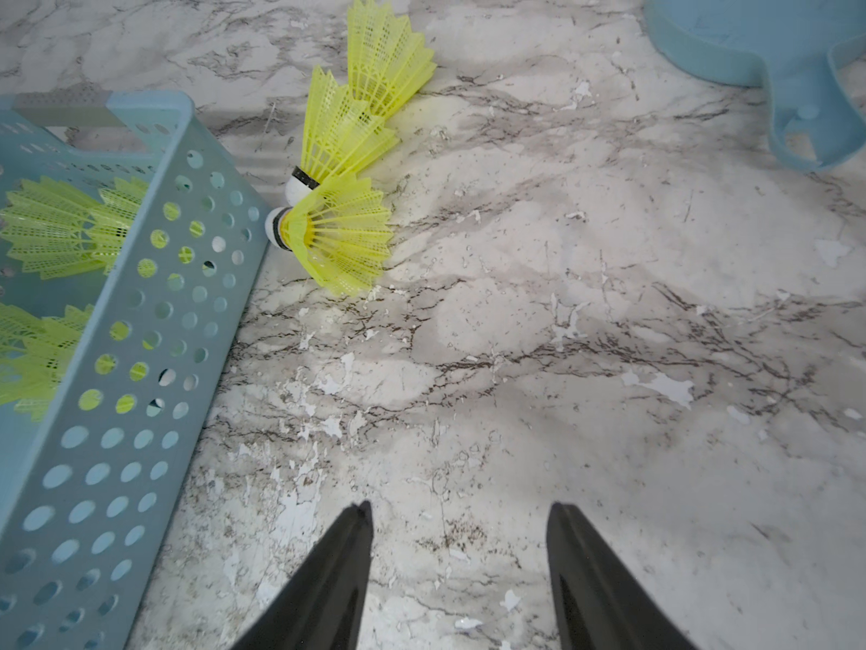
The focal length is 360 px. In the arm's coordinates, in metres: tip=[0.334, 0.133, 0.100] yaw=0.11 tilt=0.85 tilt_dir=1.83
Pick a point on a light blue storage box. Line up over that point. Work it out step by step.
Light blue storage box: pixel (51, 499)
Going straight down, the gripper lands at: (482, 504)
Offset right in the picture ≈ -0.165 m
Offset up in the picture ≈ 0.003 m
Picture right, in the arm's axes = (cos(yaw), sin(yaw)) = (cos(0.11), sin(0.11)) = (0.994, 0.110)
Picture up, in the arm's axes = (-sin(yaw), cos(yaw)) = (-0.110, 0.994)
Move = offset right * picture right + offset up * picture up = -0.165 * (0.994, 0.110) + 0.003 * (-0.110, 0.994) = (-0.164, -0.015) m
New position = tip + move = (0.334, 0.133) + (-0.164, -0.015) = (0.170, 0.118) m
Distance to move = sqrt((-0.164)^2 + (-0.015)^2) = 0.165 m
Lined up already (within 0.02 m)? 0.165 >= 0.02, so no
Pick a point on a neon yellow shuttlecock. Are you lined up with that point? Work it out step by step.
Neon yellow shuttlecock: pixel (44, 215)
Going straight down, the gripper lands at: (482, 504)
Offset right in the picture ≈ -0.270 m
Offset up in the picture ≈ 0.154 m
Picture right, in the arm's axes = (cos(yaw), sin(yaw)) = (cos(0.11), sin(0.11)) = (0.994, 0.110)
Picture up, in the arm's axes = (-sin(yaw), cos(yaw)) = (-0.110, 0.994)
Move = offset right * picture right + offset up * picture up = -0.270 * (0.994, 0.110) + 0.154 * (-0.110, 0.994) = (-0.285, 0.123) m
New position = tip + move = (0.334, 0.133) + (-0.285, 0.123) = (0.049, 0.256) m
Distance to move = sqrt((-0.285)^2 + 0.123^2) = 0.310 m
Lined up (within 0.02 m)? 0.310 >= 0.02, so no
